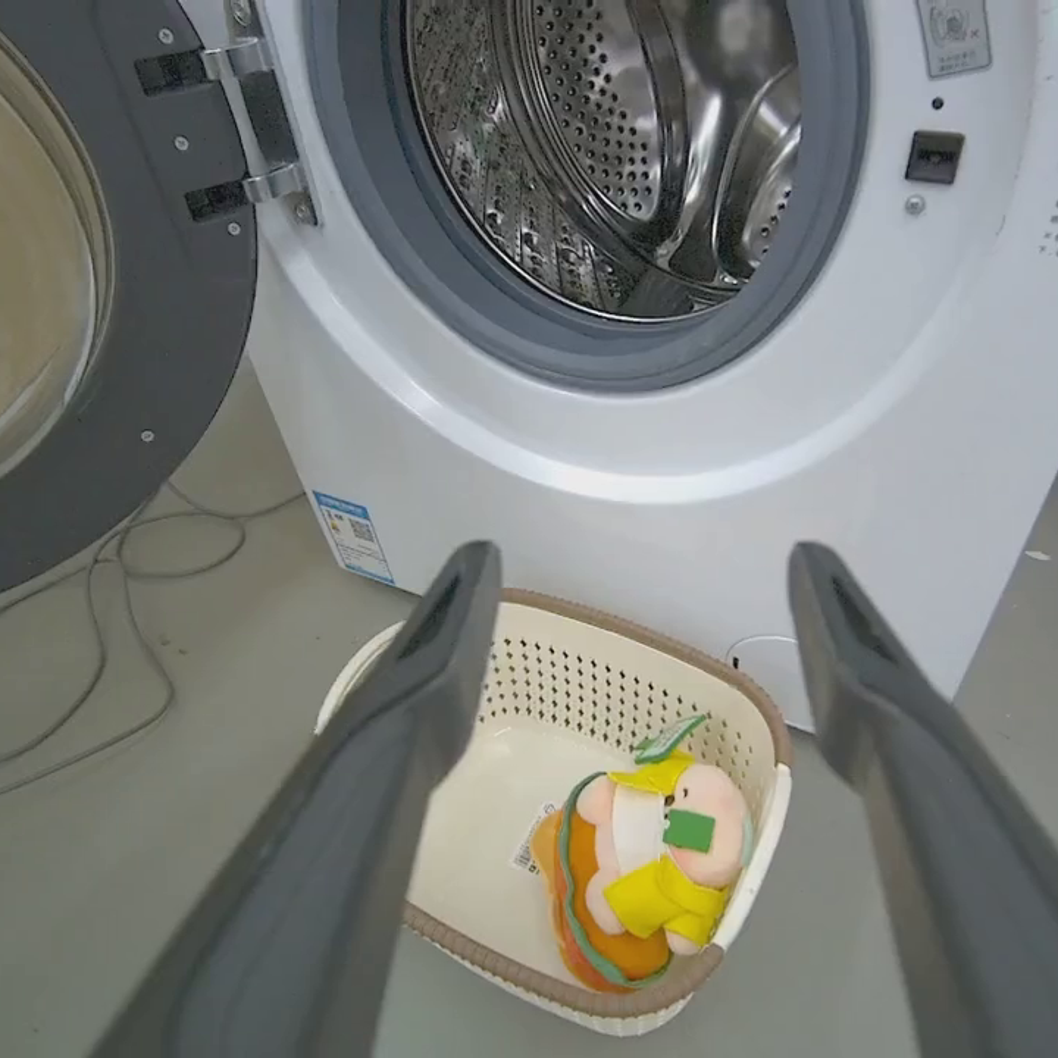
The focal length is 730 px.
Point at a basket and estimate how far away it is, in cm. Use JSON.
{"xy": [591, 681], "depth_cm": 59.8}
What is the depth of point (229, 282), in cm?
48.9
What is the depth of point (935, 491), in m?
0.42
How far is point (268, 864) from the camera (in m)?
0.06
